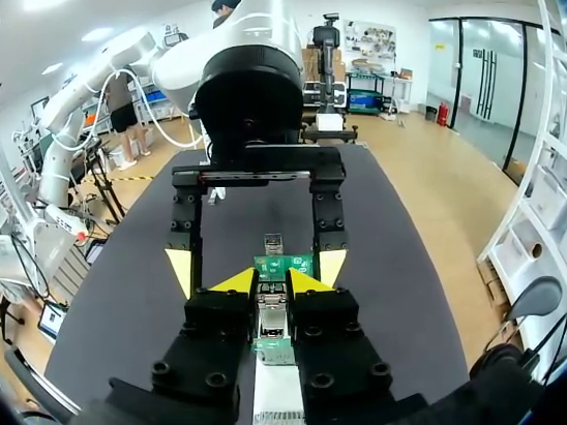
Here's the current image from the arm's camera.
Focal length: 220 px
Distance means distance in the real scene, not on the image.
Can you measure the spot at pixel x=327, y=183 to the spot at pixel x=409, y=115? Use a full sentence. The direct distance between the spot at pixel x=327, y=183 and the spot at pixel x=409, y=115 works out to 437.0 centimetres.
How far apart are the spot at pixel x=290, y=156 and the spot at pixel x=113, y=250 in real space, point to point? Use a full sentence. The distance from the spot at pixel x=290, y=156 to the spot at pixel x=113, y=250 is 45.4 centimetres.
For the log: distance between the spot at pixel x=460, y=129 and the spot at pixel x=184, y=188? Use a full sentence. The real-world distance between the spot at pixel x=460, y=129 and the spot at pixel x=184, y=188 is approximately 444.7 centimetres.
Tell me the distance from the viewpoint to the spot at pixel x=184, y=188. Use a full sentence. The spot at pixel x=184, y=188 has a depth from the camera of 15.8 centimetres.
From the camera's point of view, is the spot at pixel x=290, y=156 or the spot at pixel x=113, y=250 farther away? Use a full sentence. Given the spot at pixel x=113, y=250 and the spot at pixel x=290, y=156, the farther one from the lens is the spot at pixel x=113, y=250.
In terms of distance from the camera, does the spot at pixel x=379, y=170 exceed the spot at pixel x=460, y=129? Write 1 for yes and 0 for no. 0
